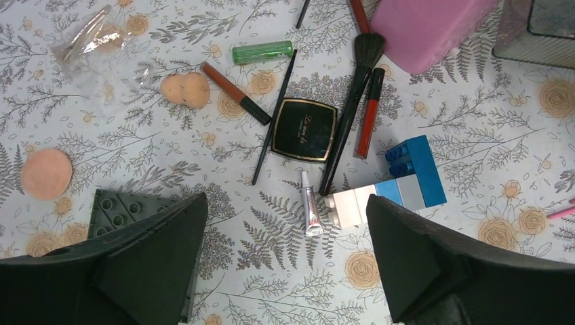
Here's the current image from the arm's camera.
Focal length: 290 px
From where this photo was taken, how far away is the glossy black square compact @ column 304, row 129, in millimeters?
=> 313 mm
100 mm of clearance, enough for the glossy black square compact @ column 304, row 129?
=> yep
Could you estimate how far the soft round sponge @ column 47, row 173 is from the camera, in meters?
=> 0.336 m
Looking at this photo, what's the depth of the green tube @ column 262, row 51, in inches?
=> 13.0 in
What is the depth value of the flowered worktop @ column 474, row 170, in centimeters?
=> 31.9 cm
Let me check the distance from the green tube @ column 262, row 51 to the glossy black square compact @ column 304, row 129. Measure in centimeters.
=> 10.3 cm
